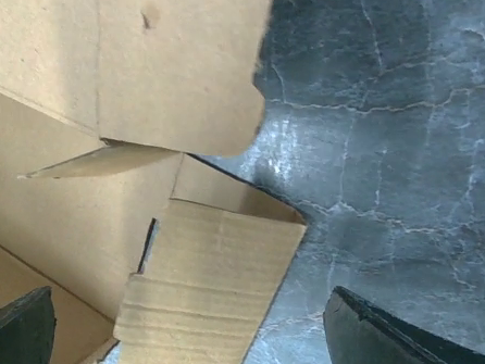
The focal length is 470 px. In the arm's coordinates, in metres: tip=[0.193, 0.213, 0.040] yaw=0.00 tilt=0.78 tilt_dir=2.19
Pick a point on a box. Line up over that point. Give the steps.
Box: at (133, 253)
Spot straight below the gripper: (202, 287)
Offset right in the image ≈ -0.046 m
Offset up in the image ≈ -0.002 m
Image right, in the arm's axes = (cos(yaw), sin(yaw)) = (cos(0.00), sin(0.00)) = (1.000, 0.000)
Image up, in the arm's axes = (-sin(yaw), cos(yaw)) = (0.000, 1.000)
Move = offset right · image right + offset up · image up = -0.046 · (1.000, 0.000) + (-0.002) · (0.000, 1.000) = (-0.046, -0.002) m
Goal = tip + move = (0.193, 0.213) + (-0.046, -0.002) = (0.147, 0.211) m
Length of the move = √((-0.046)² + (-0.002)²) = 0.046 m
Lined up before the move (within 0.02 m)? 0.046 ≥ 0.02, so no
